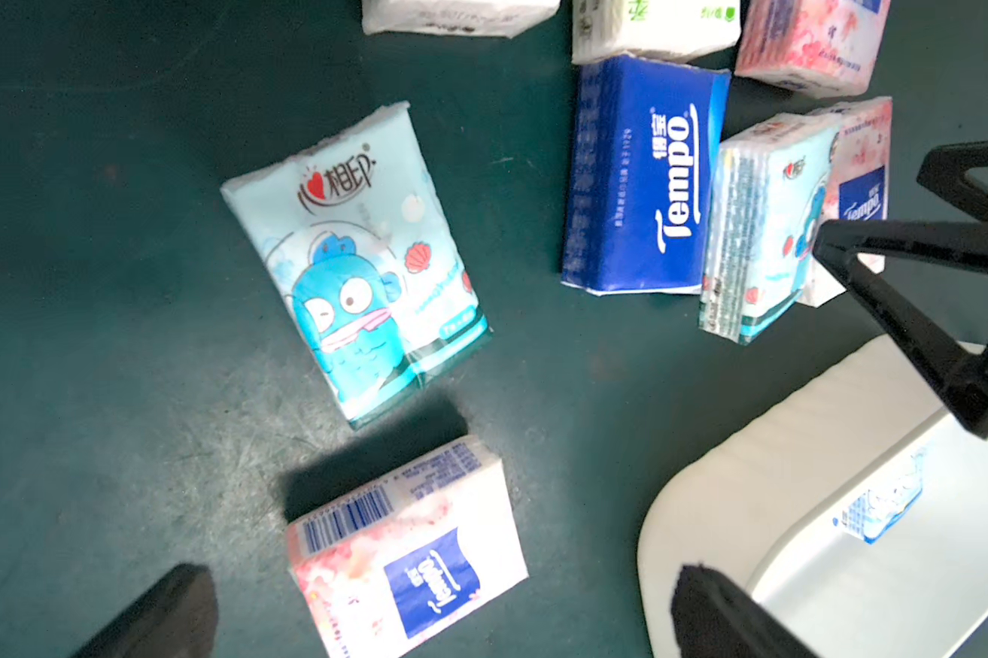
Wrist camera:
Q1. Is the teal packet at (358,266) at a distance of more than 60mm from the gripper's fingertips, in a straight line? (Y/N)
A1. Y

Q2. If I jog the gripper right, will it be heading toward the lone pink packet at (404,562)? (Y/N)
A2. N

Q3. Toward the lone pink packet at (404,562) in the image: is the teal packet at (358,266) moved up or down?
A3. down

